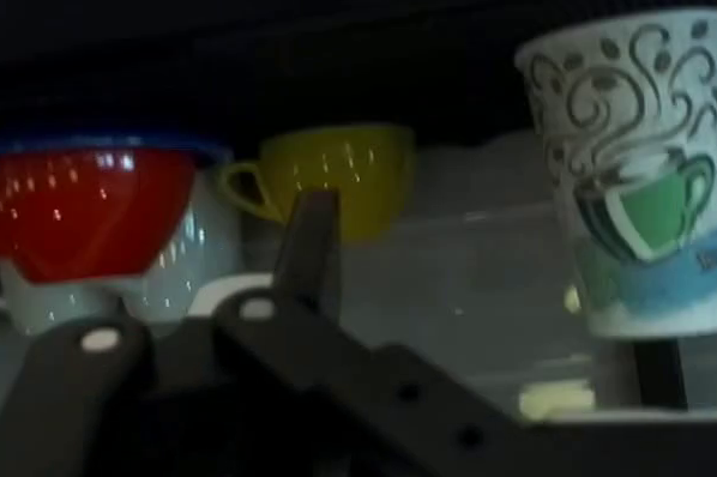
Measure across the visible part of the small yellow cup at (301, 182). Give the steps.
True size ≈ 11.3 cm
Edge pixels: (218, 182), (411, 182)
Size in pixels = 411 - 218 = 193 px
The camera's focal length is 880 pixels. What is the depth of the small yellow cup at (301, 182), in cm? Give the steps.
Distance = focal length · true size / size in pixels = 880 · 11.3 / 193 = 51.5 cm
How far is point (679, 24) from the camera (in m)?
0.304
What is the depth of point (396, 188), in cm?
51.4
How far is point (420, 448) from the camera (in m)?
0.082
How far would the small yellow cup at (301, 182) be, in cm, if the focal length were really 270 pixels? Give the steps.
Distance = focal length · true size / size in pixels = 270 · 11.3 / 193 = 15.8 cm
